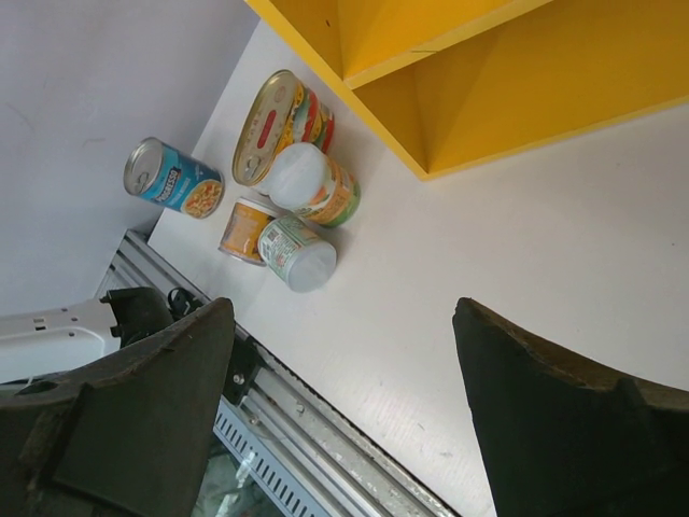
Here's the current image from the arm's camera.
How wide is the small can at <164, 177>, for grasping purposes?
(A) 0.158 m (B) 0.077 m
B

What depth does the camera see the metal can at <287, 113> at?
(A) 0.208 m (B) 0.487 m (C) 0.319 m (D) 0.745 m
B

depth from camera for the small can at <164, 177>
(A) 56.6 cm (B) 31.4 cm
A

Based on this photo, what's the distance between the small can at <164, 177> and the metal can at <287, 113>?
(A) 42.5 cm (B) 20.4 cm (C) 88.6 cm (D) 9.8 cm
B

